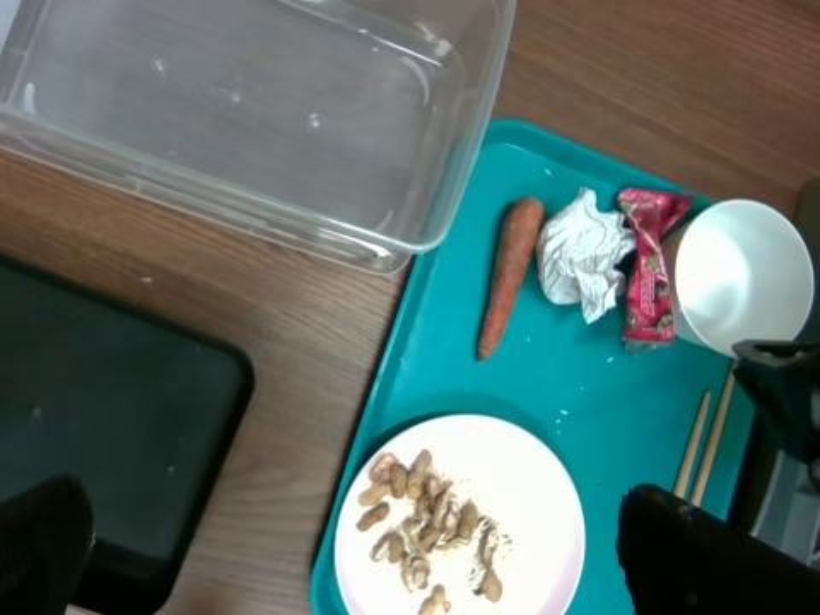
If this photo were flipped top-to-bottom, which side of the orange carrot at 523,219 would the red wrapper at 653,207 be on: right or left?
right
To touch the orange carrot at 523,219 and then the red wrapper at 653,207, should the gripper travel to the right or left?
right
